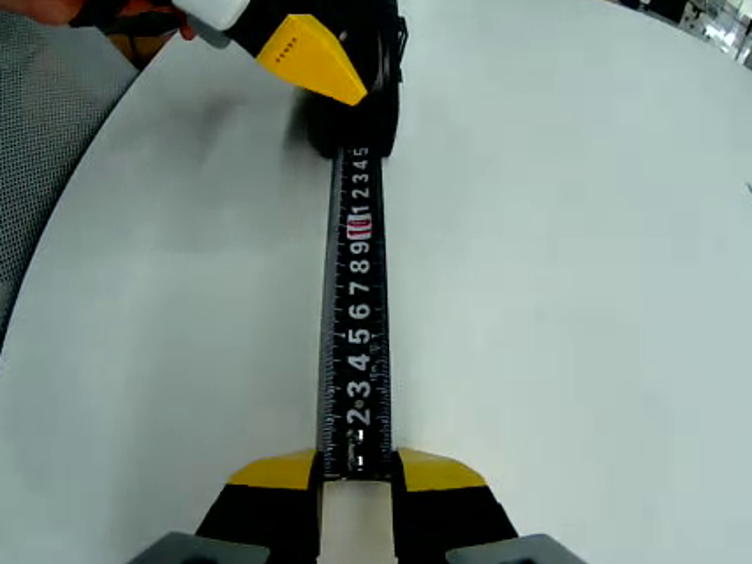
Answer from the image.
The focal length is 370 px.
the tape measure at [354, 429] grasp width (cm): 2.3
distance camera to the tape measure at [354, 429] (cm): 11.3
